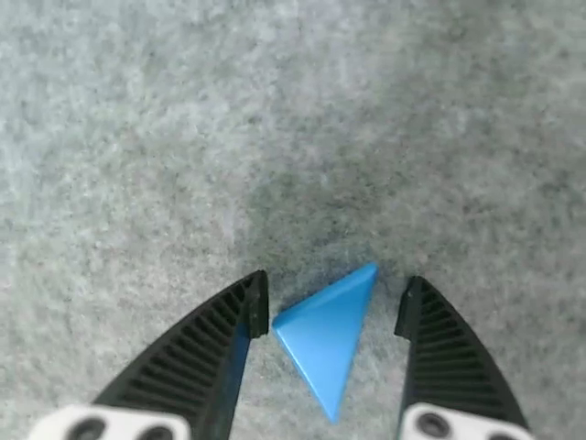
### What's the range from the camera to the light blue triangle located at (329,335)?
11.5 cm

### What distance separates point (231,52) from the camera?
11.5 cm

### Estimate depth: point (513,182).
11.3 cm

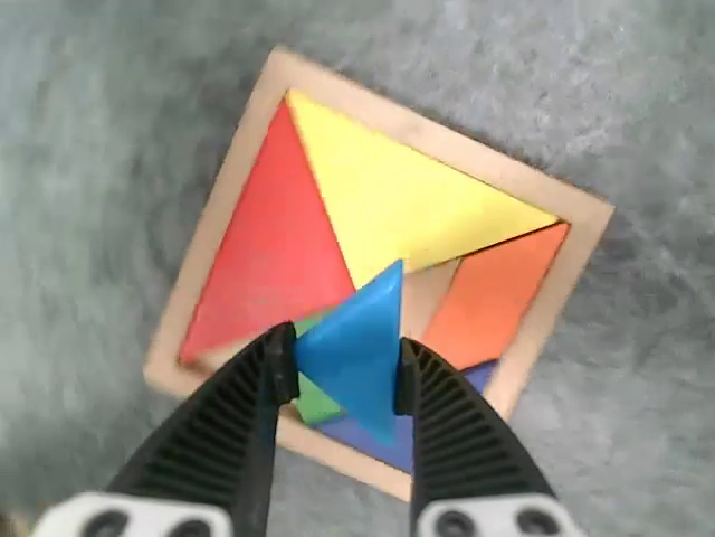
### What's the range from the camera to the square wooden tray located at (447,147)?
16.4 cm

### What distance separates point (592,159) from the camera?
16.8 cm

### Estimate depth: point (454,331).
17.1 cm

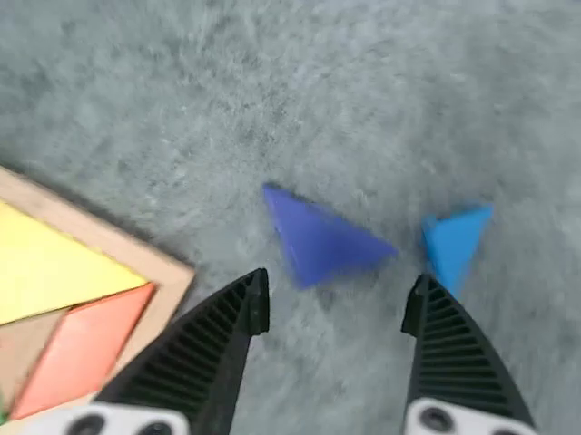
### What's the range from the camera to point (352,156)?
19.0 cm

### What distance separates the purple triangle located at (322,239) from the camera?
17.8 cm

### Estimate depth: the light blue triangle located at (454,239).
18.6 cm

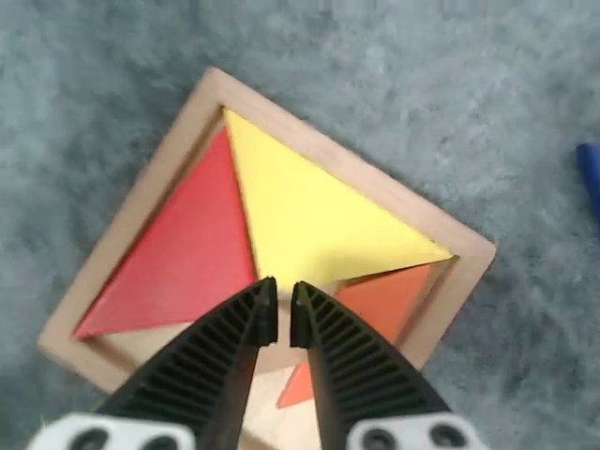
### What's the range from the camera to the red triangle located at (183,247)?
15.6 cm

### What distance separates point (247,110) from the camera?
15.4 cm

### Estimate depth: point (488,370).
16.0 cm

